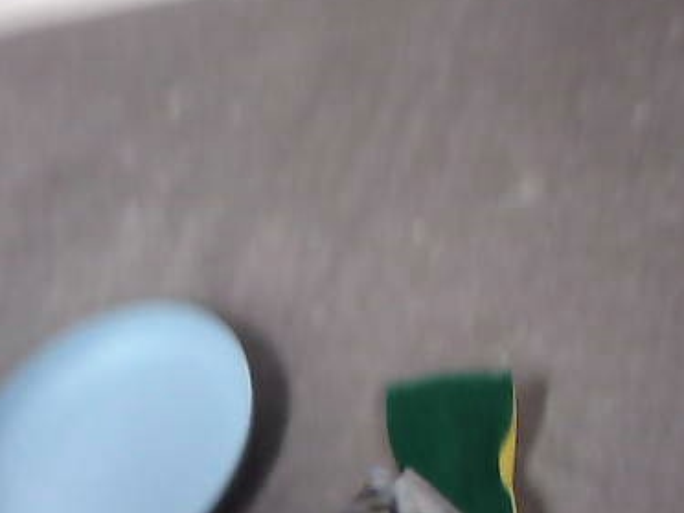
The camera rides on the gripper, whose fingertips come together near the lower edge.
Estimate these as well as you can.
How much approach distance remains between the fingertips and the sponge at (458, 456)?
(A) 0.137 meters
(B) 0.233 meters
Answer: (B)
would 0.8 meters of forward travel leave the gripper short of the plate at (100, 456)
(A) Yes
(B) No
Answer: (B)
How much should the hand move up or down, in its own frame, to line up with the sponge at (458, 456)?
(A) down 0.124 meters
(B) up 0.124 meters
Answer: (A)
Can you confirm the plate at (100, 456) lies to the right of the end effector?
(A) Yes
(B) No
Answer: (B)
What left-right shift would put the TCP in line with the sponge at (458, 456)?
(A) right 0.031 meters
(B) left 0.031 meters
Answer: (A)
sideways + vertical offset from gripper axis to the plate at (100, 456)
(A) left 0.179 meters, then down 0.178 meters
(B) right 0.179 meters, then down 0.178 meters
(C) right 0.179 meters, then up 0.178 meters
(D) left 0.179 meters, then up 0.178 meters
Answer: (A)
